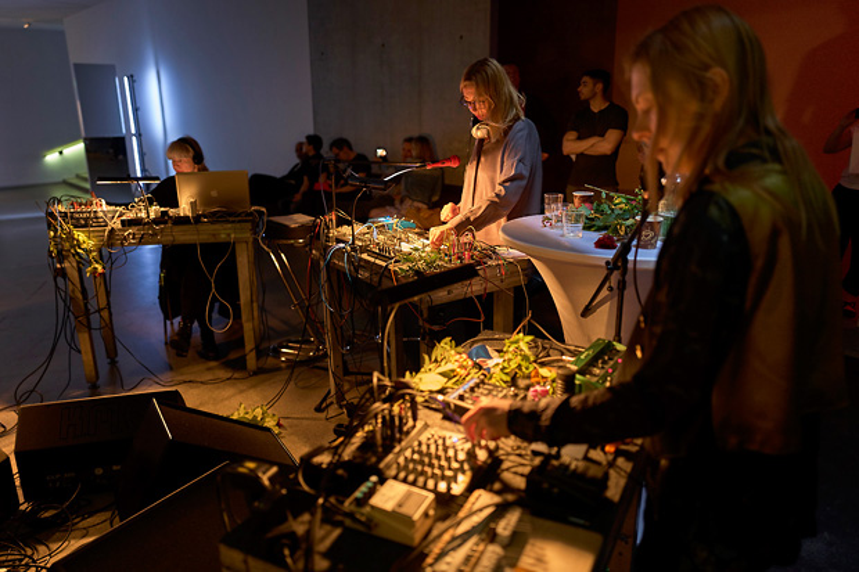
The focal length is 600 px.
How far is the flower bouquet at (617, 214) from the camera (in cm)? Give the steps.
Opposite edges: (586, 214), (640, 214)
Actual size across the line of sight ≈ 23.2 cm
Size in pixels = 640 - 586 = 54 px
Distance from the camera = focal length · actual size / size in pixels = 600 · 23.2 / 54 = 257.8 cm
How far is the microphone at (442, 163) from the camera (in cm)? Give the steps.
Opposite edges: (425, 168), (459, 158)
Actual size across the line of sight ≈ 13.9 cm
Size in pixels = √((459 - 425)² + (168 - 158)²) = 35 px
Distance from the camera = focal length · actual size / size in pixels = 600 · 13.9 / 35 = 238.3 cm
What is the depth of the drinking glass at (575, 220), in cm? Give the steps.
Opposite edges: (573, 206), (573, 237)
Actual size across the line of sight ≈ 13.0 cm
Size in pixels = 237 - 206 = 31 px
Distance from the camera = focal length · actual size / size in pixels = 600 · 13.0 / 31 = 251.6 cm
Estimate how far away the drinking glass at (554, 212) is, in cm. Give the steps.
Opposite edges: (554, 192), (552, 227)
Actual size across the line of sight ≈ 15.8 cm
Size in pixels = √((554 - 552)² + (227 - 192)²) = 35 px
Distance from the camera = focal length · actual size / size in pixels = 600 · 15.8 / 35 = 270.9 cm
